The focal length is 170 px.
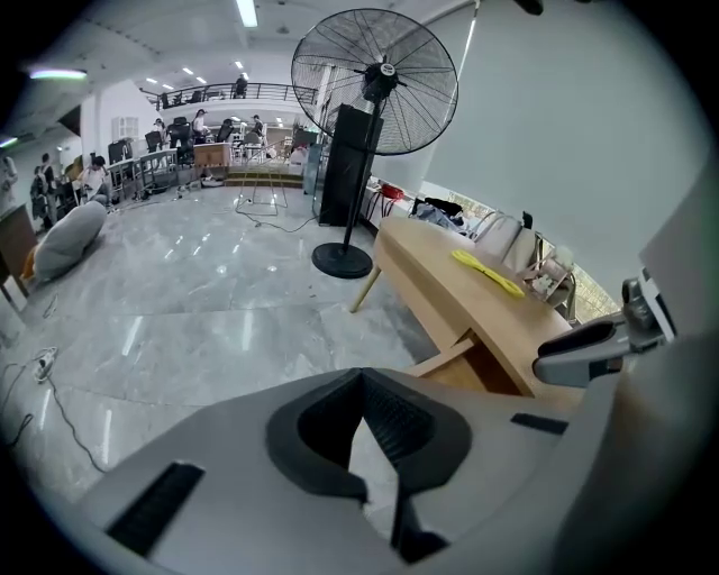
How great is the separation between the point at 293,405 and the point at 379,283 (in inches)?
38.78

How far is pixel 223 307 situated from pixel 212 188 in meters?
2.866

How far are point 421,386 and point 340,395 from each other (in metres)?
0.045

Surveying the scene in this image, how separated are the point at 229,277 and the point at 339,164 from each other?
3.886 ft

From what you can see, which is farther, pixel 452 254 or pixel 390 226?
pixel 390 226

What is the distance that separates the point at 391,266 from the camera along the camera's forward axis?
496 mm

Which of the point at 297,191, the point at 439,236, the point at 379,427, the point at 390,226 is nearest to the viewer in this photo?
the point at 379,427

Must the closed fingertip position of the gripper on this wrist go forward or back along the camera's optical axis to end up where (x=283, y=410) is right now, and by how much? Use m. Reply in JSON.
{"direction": "back", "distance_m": 0.051}

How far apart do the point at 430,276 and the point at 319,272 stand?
2.498 feet

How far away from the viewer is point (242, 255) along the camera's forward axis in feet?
3.056

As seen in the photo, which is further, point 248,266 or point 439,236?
point 248,266

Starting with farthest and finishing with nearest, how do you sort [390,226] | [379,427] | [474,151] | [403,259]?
[474,151], [390,226], [403,259], [379,427]

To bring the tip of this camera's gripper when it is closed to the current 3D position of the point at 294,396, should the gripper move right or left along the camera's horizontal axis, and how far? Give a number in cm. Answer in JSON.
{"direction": "left", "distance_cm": 3.9}

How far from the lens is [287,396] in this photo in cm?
7.0

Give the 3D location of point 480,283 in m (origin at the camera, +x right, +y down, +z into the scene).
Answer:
(0.282, -0.006, 0.345)

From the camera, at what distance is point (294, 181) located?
8.863ft

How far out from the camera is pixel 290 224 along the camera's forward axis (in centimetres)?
142.9

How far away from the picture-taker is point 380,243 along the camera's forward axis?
53.2 centimetres

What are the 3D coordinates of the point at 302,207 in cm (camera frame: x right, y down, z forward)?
(-67.6, -95.6, 188.1)

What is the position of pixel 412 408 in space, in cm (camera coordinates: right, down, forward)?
(2.4, 5.5, 6.4)

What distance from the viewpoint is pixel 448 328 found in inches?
12.47

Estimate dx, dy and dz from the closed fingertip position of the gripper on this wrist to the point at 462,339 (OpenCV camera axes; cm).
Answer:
(19.2, 5.0, 18.0)

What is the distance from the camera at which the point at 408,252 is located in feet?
1.235

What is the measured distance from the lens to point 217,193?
1840 mm

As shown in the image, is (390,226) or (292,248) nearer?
(390,226)

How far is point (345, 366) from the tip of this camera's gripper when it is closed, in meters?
0.534

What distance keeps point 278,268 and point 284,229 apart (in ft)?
1.860
